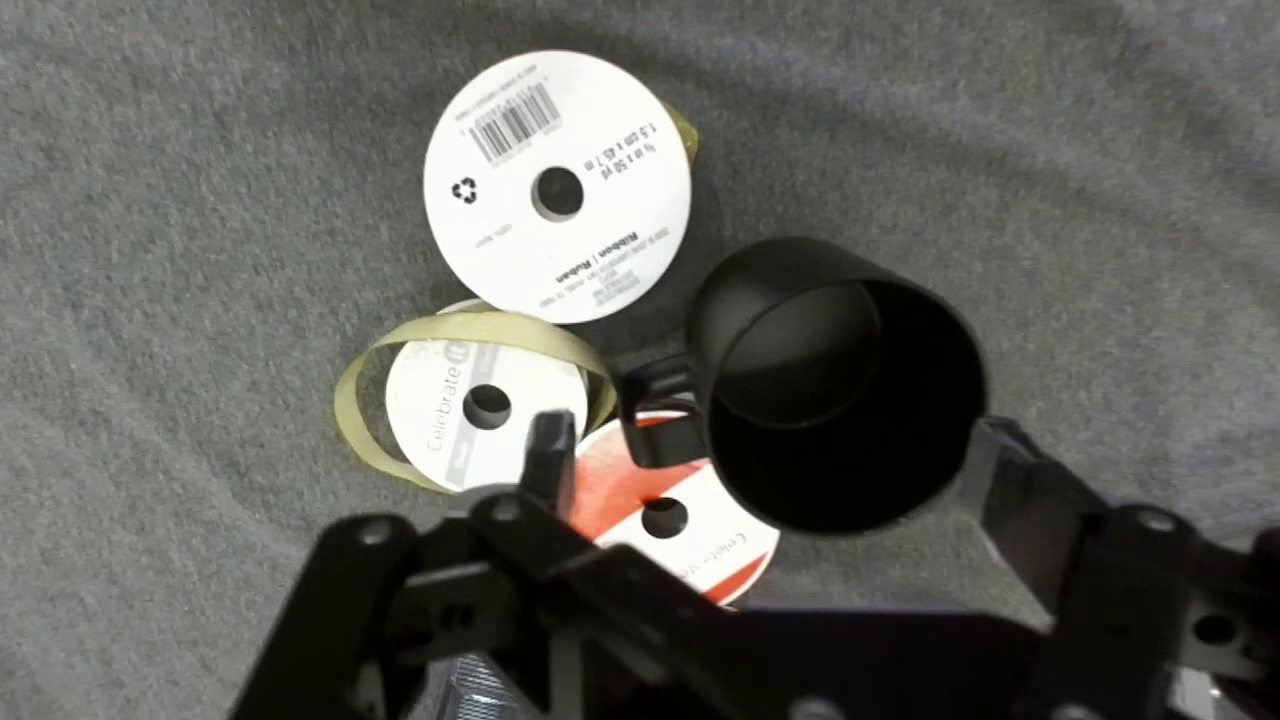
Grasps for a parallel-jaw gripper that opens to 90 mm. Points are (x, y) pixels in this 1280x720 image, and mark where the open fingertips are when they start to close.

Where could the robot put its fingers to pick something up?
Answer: [[488, 360], [492, 285]]

